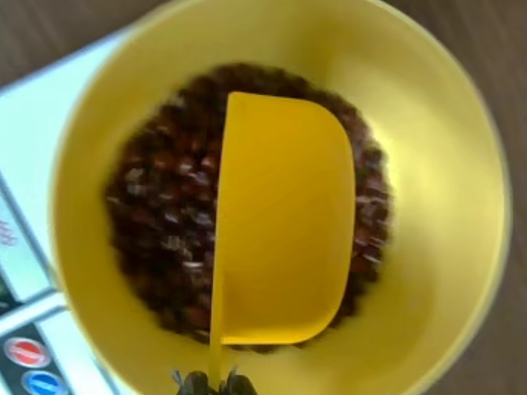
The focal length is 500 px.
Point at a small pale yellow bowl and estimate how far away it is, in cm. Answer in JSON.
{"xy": [297, 25], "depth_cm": 14.0}
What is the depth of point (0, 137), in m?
0.180
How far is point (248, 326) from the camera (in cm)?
10.4
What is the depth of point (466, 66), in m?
0.218
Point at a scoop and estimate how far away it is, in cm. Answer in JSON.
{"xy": [284, 231], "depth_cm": 10.2}
